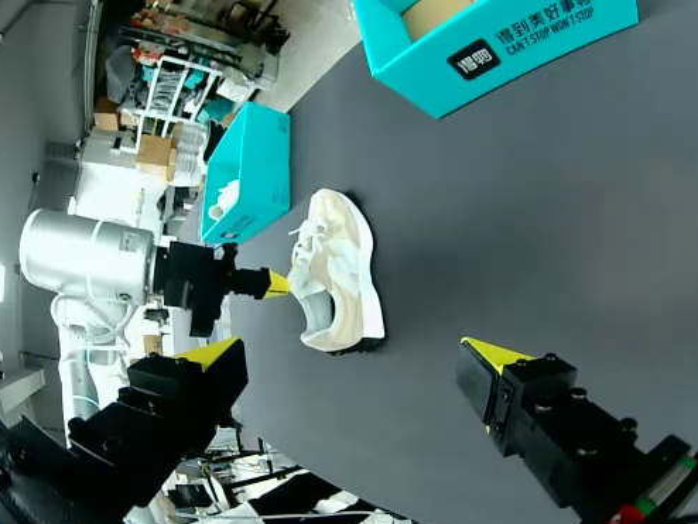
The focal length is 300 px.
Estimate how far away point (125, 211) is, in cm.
367.4
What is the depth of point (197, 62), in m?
2.630
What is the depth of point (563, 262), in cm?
26.6
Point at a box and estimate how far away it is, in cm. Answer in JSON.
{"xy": [153, 161], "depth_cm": 237.1}
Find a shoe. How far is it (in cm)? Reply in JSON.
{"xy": [331, 286], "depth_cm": 42.5}
